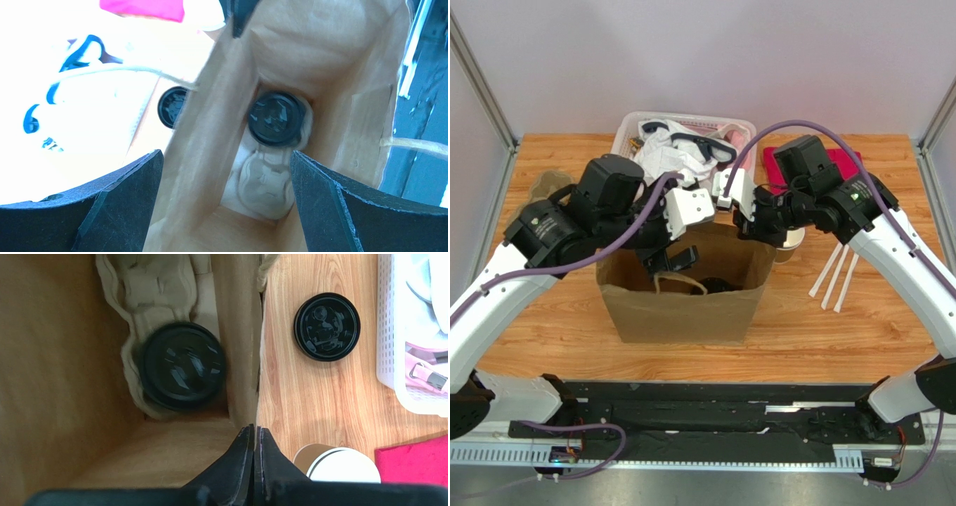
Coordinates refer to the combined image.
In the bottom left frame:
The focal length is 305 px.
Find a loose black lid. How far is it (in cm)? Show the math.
Position in the image: (327, 326)
Endpoints: (326, 292), (326, 361)
Apparent span = 361 - 292 = 69 px
Actual span ~ 9.1 cm
Distance from the camera = focal length * actual span / apparent span = 305 * 9.1 / 69 = 40.2 cm
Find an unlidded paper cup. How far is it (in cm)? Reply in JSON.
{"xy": [338, 464], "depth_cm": 34.0}
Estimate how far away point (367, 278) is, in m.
0.45
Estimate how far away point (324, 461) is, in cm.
33.7
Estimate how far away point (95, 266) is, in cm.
32.5
